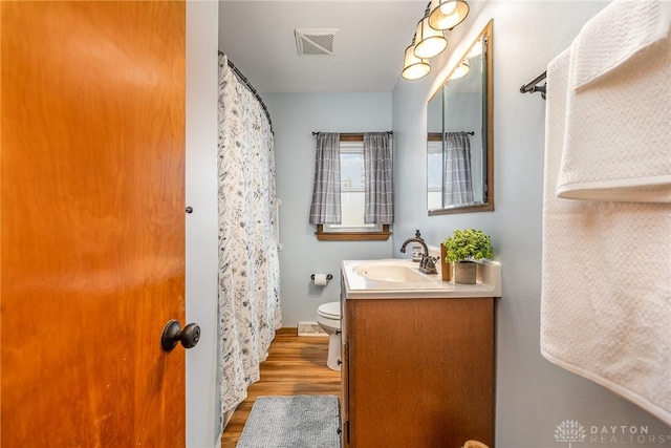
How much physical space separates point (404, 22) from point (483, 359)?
1.97m

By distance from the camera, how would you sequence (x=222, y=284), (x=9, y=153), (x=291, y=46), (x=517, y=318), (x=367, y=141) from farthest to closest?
(x=367, y=141) > (x=291, y=46) > (x=222, y=284) > (x=517, y=318) > (x=9, y=153)

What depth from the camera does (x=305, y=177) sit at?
277 centimetres

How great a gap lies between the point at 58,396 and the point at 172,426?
12.8 inches

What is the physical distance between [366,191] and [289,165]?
2.74 feet

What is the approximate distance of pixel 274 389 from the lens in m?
1.85

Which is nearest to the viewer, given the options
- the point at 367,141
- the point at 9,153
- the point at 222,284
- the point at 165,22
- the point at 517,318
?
the point at 9,153

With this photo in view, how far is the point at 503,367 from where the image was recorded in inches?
37.7

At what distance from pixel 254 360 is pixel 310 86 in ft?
7.89

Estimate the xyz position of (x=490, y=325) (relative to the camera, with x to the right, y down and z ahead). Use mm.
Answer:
(578, 380, 998)

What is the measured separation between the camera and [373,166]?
2.69 m

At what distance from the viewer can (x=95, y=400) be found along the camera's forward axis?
1.30 ft

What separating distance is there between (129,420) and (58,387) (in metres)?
0.17

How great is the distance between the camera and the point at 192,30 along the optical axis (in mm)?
1031

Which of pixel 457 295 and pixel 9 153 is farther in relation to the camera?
pixel 457 295

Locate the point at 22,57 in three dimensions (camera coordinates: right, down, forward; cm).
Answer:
(-36, -19, 31)

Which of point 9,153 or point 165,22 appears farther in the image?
point 165,22

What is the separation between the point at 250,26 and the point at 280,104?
94 centimetres

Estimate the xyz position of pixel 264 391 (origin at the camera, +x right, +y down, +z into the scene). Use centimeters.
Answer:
(-48, 115, 183)

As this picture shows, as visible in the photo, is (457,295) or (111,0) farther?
(457,295)

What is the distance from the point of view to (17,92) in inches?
11.9

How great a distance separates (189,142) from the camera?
1002mm

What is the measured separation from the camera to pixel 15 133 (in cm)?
30
